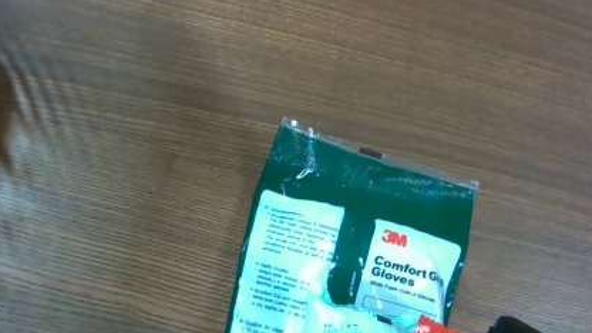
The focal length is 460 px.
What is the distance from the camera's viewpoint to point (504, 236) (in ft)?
1.078

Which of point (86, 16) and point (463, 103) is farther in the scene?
point (463, 103)

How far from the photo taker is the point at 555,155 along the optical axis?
1.167 ft

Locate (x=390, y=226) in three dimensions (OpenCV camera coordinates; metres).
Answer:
(0.057, 0.037, 0.290)

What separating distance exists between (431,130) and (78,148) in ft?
0.776

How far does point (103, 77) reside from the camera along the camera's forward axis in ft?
0.942

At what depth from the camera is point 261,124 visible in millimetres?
306

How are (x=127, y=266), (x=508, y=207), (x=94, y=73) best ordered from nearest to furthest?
1. (x=127, y=266)
2. (x=94, y=73)
3. (x=508, y=207)

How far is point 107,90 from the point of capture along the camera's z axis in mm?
286

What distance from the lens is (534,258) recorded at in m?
0.330

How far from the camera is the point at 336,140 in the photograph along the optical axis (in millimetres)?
316

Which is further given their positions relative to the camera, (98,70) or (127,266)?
(98,70)

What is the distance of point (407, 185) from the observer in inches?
12.01

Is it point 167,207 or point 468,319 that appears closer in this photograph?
point 167,207

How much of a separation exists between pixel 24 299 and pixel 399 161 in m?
0.249

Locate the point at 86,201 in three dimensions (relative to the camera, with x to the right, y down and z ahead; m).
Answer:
(-0.126, 0.021, 0.265)

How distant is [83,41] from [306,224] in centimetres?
18.6

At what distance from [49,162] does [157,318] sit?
0.375 ft

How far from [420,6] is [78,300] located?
31.2 centimetres

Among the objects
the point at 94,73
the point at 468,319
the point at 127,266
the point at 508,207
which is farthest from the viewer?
the point at 508,207

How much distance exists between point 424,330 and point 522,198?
0.485 feet

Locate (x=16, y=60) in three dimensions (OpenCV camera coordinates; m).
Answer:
(-0.177, -0.067, 0.276)

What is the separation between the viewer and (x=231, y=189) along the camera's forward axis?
290mm
